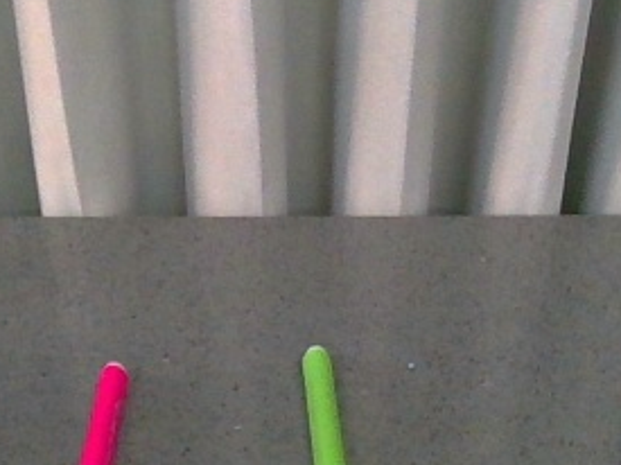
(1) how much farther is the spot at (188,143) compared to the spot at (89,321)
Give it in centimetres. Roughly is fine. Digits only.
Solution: 10
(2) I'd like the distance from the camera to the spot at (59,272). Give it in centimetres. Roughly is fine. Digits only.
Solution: 61
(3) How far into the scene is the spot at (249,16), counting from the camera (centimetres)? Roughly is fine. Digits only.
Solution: 58
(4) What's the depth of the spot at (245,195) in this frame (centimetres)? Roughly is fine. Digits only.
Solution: 67
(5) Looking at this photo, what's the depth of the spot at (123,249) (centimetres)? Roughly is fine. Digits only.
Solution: 63
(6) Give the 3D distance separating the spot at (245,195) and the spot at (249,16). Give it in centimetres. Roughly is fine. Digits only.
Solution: 14
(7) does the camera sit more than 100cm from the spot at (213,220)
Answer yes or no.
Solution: No.
